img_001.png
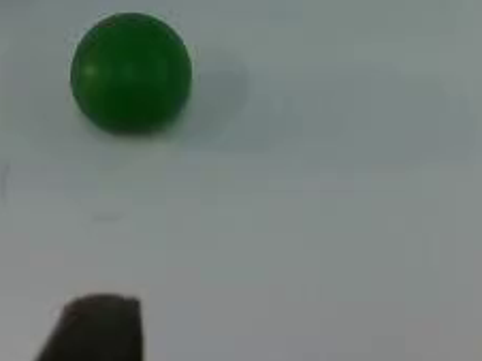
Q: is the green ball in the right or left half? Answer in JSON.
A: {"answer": "left"}
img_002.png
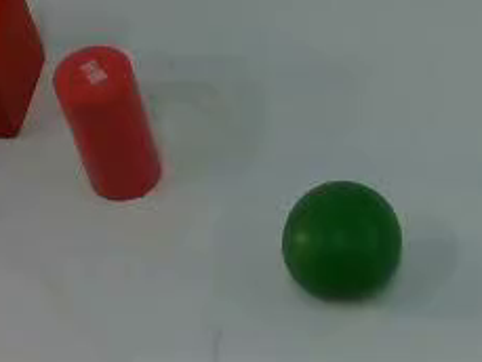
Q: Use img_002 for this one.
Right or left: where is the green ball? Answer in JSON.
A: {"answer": "right"}
